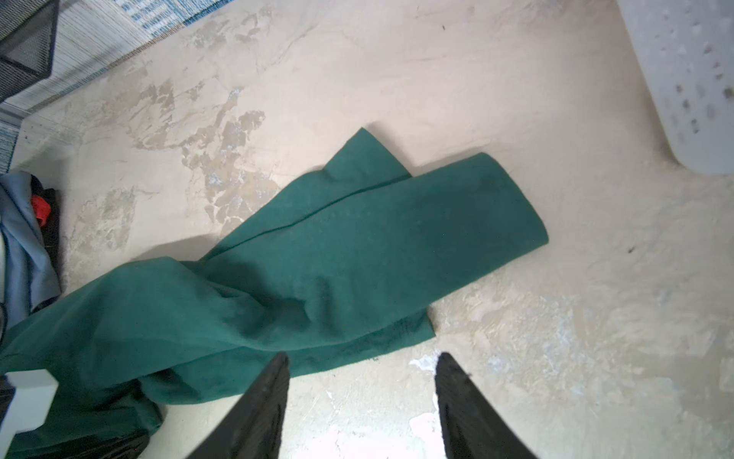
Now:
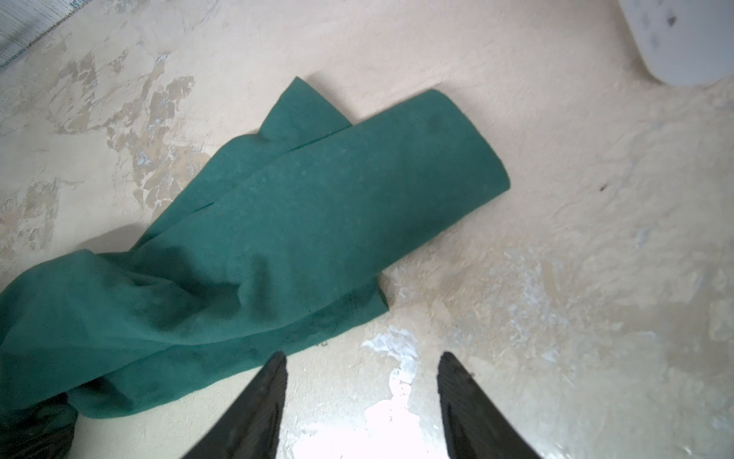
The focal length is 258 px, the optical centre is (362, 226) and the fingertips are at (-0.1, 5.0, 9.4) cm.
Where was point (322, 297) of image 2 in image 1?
[380, 320]
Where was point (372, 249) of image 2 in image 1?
[425, 284]
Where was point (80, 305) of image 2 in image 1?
[174, 307]
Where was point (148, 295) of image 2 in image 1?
[234, 305]
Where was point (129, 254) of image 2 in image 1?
[204, 264]
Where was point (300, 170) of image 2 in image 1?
[366, 210]
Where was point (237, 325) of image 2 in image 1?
[310, 338]
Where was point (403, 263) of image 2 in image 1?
[449, 296]
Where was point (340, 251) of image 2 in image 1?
[396, 281]
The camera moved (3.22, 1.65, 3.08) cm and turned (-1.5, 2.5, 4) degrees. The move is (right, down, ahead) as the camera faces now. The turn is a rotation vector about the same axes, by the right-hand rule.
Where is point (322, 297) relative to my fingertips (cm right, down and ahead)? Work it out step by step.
Same point in image 1: (380, 320)
Lens distortion: small
Corrected for the turn = (380, 320) rotated by (1.5, -2.5, -4) degrees = (375, 311)
Parallax in x = 375 - 322 = 53 px
Pixels from centre = 375 - 362 = 13 px
Depth = (focal length · move right - pixels from centre · move ahead) / parallax = (258 · 3.22 - 13 · 3.08) / 53 = (830.76 - 40.04) / 53 = 790.72 / 53 = 14.9 cm
Right of the camera ≈ -2.3 cm
Down from the camera ≈ 3.8 cm
From the fingertips = (right, down, depth) - fingertips = (-2.3, 3.8, 14.9) - (-0.1, 5.0, 9.4) = (-2.2, -1.2, 5.5) cm
Is that point where the fingertips would close? no
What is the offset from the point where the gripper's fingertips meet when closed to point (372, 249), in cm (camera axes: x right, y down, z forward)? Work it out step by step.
Same point in image 1: (425, 284)
Lens distortion: small
Corrected for the turn = (425, 284) rotated by (1.5, -2.5, -4) degrees = (416, 272)
Parallax in x = 416 - 372 = 44 px
Pixels from centre = 416 - 362 = 54 px
Depth = (focal length · move right - pixels from centre · move ahead) / parallax = (258 · 3.22 - 54 · 3.08) / 44 = (830.76 - 166.32) / 44 = 664.44 / 44 = 15.1 cm
Right of the camera ≈ 0.5 cm
Down from the camera ≈ 1.2 cm
From the fingertips = (right, down, depth) - fingertips = (0.5, 1.2, 15.1) - (-0.1, 5.0, 9.4) = (0.6, -3.8, 5.7) cm
Is that point where the fingertips would close? no
